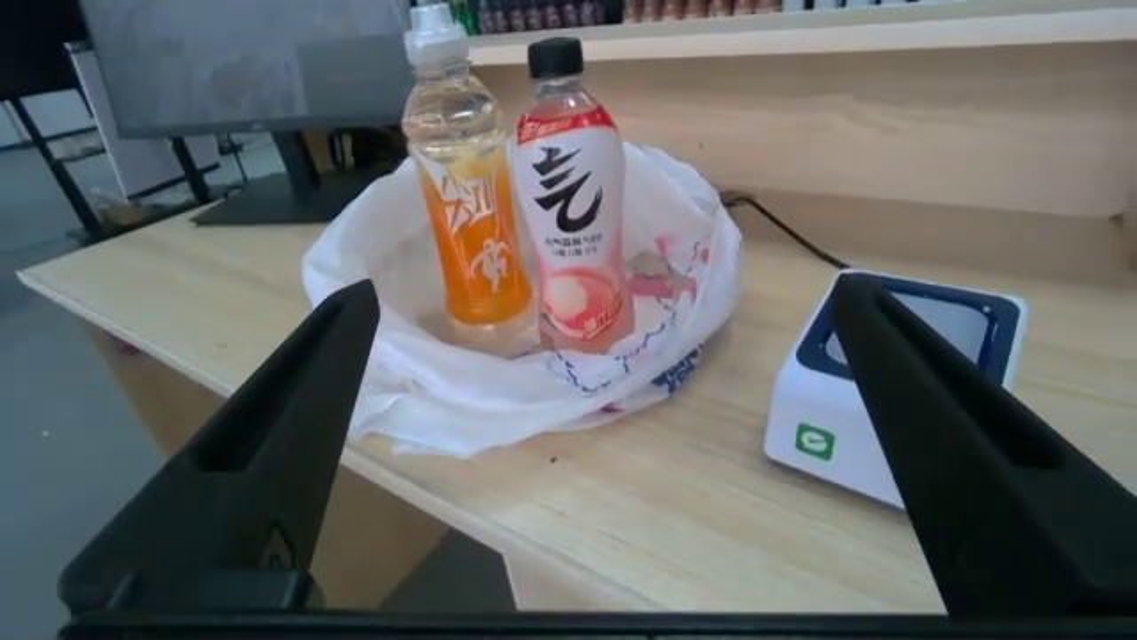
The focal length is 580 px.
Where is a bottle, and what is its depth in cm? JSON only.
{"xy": [571, 150], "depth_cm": 31.7}
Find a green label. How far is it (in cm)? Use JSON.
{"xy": [814, 443], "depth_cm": 29.6}
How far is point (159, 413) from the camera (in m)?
0.858
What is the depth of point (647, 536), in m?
0.294
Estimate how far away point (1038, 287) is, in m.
0.438
